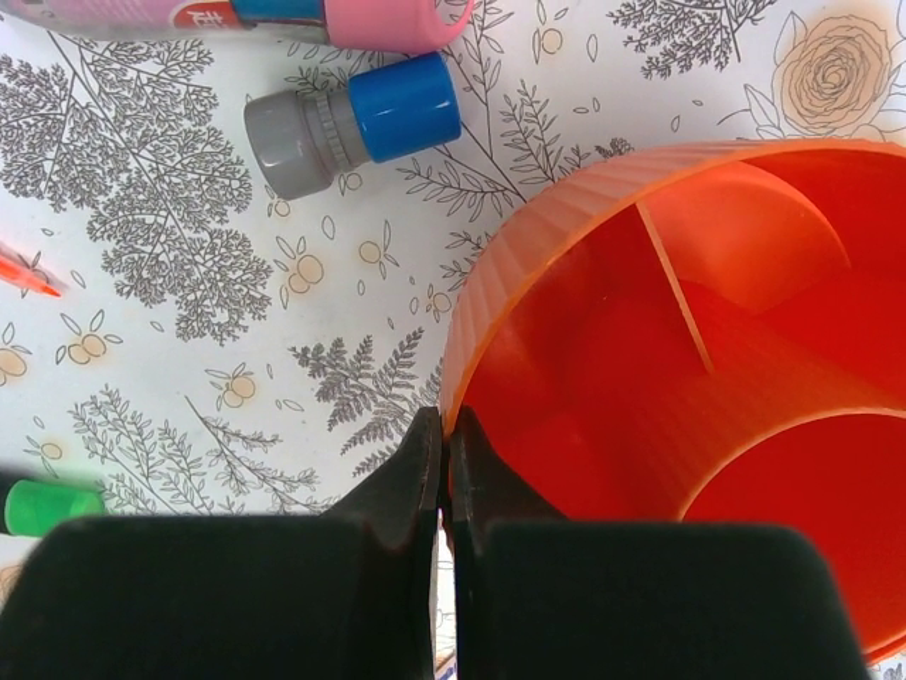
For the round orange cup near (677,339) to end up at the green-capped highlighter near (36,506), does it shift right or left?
left
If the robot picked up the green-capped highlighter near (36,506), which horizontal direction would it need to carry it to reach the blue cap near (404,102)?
right
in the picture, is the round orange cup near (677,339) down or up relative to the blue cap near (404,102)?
down
